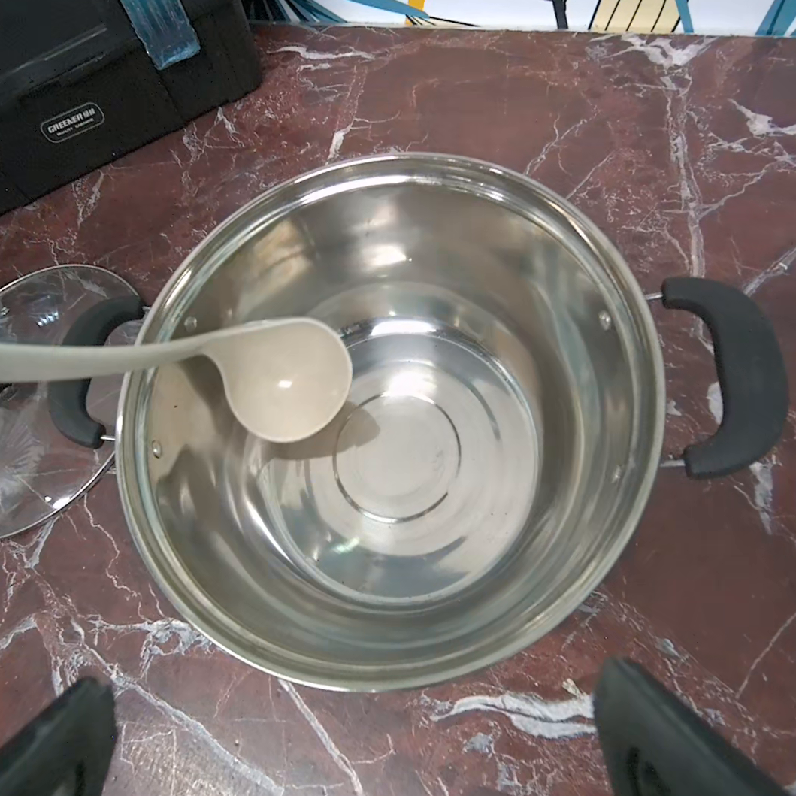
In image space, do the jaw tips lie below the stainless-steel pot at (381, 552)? Yes
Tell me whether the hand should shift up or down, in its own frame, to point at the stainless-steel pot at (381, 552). Down
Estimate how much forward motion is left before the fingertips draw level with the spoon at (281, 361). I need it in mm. Roughly 240 mm
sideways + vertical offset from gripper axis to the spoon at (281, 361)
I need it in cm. Left: 4.7 cm; down: 4.0 cm
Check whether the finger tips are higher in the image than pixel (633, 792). Yes
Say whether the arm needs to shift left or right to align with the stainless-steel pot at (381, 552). Right
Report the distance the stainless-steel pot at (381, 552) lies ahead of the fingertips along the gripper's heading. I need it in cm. Roughly 18.5 cm
